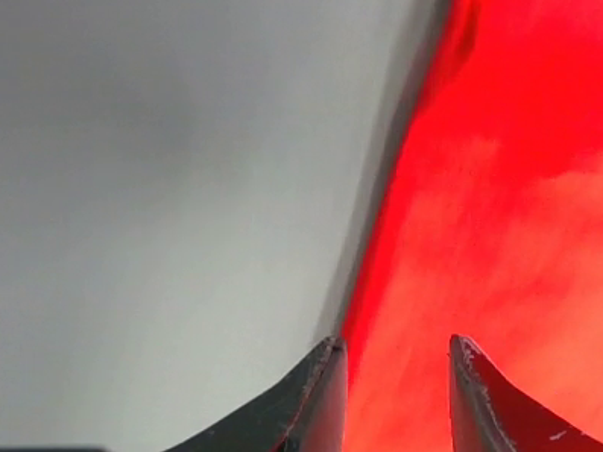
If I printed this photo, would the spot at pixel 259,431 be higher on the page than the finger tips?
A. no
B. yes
A.

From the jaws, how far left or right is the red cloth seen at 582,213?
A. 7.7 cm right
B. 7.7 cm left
A.

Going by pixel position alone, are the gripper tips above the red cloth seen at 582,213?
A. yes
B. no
B.

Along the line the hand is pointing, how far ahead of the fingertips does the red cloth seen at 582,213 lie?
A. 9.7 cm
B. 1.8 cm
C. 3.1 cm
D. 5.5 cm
A.

